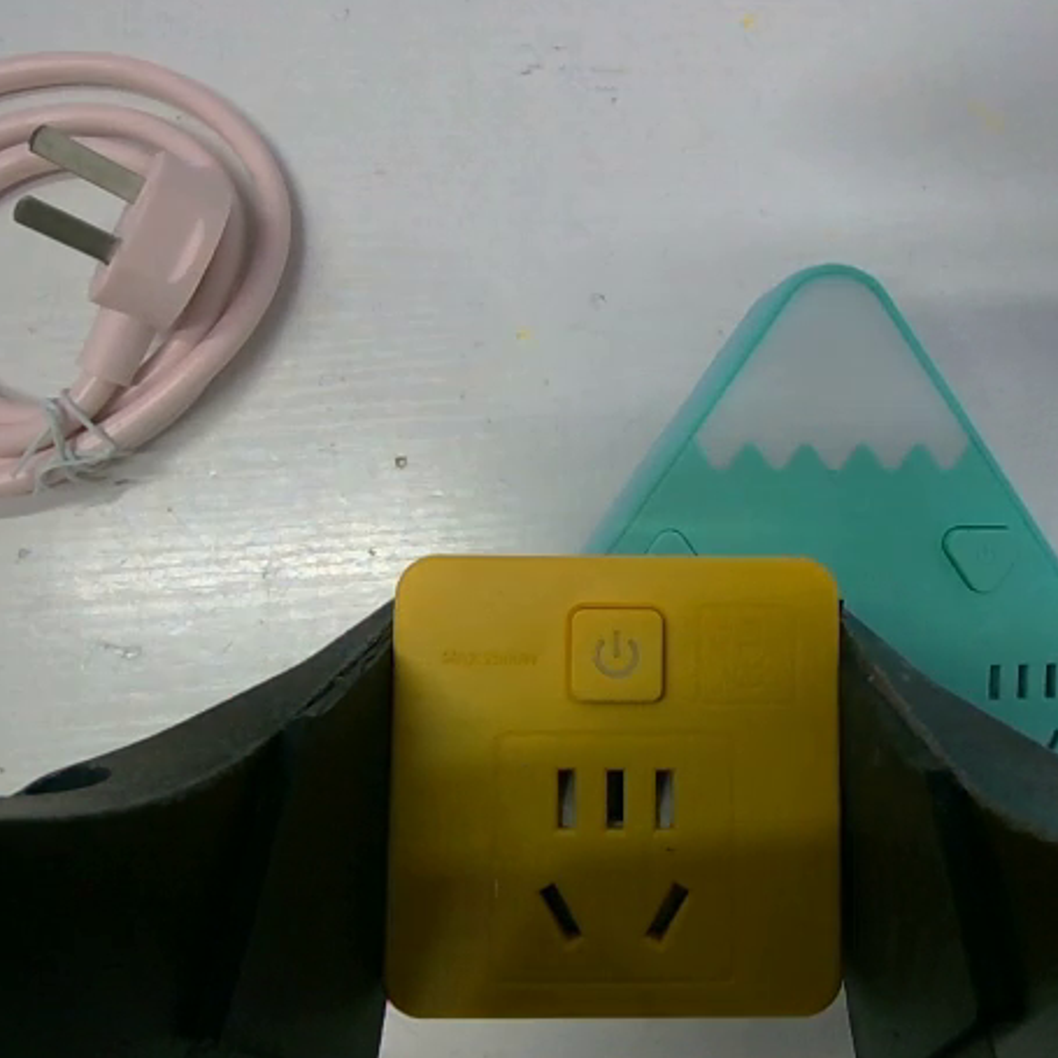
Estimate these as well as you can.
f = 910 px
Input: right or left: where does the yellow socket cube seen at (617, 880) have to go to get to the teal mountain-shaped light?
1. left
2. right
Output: 2
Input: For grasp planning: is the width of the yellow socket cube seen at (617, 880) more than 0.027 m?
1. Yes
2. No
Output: 1
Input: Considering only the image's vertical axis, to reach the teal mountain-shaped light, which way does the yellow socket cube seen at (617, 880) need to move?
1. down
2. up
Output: 2
